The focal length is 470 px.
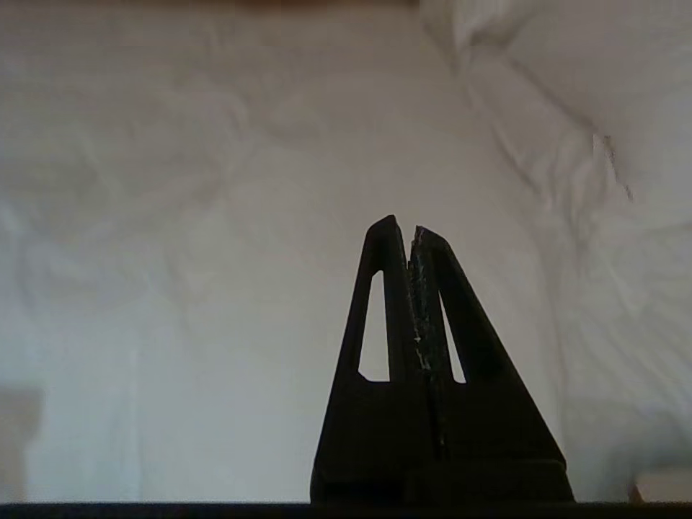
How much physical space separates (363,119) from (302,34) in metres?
0.668

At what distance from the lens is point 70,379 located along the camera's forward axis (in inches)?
15.95

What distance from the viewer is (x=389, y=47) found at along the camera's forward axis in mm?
1053

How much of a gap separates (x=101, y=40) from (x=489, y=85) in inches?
34.87

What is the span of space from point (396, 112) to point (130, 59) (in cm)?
68.3

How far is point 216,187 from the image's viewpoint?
0.522 m

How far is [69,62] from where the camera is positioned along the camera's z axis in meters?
0.987

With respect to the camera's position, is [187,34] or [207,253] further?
[187,34]

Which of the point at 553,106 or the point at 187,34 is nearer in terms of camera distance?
the point at 553,106

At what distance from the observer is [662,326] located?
1.519 feet

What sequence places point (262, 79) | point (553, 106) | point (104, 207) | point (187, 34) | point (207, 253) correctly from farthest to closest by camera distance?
point (187, 34) → point (262, 79) → point (553, 106) → point (104, 207) → point (207, 253)

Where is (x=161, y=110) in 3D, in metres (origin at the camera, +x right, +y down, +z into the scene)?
(-0.319, -0.258, 0.824)

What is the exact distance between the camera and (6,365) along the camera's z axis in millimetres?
411

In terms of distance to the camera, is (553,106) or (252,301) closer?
(252,301)

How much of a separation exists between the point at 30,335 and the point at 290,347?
239mm

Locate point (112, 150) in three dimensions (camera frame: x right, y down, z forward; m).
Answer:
(-0.352, -0.164, 0.720)

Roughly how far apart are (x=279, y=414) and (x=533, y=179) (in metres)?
0.474

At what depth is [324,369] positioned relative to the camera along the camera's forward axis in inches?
14.43

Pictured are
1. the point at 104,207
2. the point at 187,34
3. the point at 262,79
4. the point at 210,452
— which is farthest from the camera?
the point at 187,34

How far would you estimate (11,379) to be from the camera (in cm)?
40.5

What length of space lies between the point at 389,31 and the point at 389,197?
0.859 meters

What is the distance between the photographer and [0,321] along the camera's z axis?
1.424 ft

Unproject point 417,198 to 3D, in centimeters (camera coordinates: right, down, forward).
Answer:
(7.5, -6.3, 48.3)
